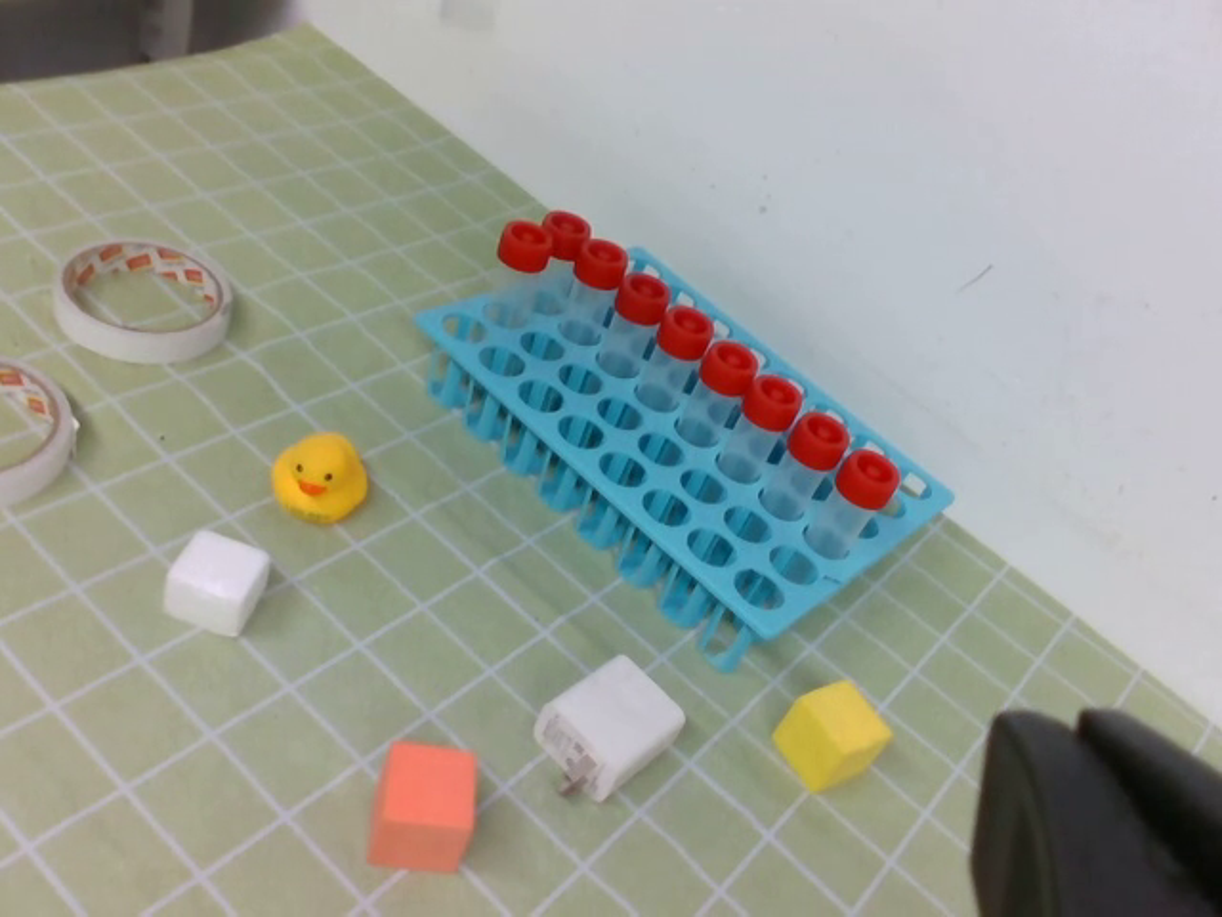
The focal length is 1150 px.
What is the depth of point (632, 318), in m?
0.670
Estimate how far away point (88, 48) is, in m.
0.919
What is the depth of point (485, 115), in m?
0.923
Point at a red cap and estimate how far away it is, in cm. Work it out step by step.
Location: (867, 478)
Edge pixels: (842, 464), (891, 494)
Apparent size = √((891 - 842)² + (494 - 464)²) = 57 px
Actual size ≈ 2.8 cm
Distance from the camera = focal length × actual size / apparent size = 1150 × 2.8 / 57 = 56.5 cm
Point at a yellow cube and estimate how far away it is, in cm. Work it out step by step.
Location: (829, 736)
Edge pixels: (790, 765), (869, 705)
Apparent size = √((869 - 790)² + (765 - 705)²) = 99 px
Actual size ≈ 4.8 cm
Distance from the camera = focal length × actual size / apparent size = 1150 × 4.8 / 99 = 55.8 cm
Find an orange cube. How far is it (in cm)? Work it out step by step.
Location: (422, 830)
Edge pixels: (417, 868), (433, 745)
Apparent size = √((433 - 417)² + (868 - 745)²) = 124 px
Actual size ≈ 4.8 cm
Distance from the camera = focal length × actual size / apparent size = 1150 × 4.8 / 124 = 44.5 cm
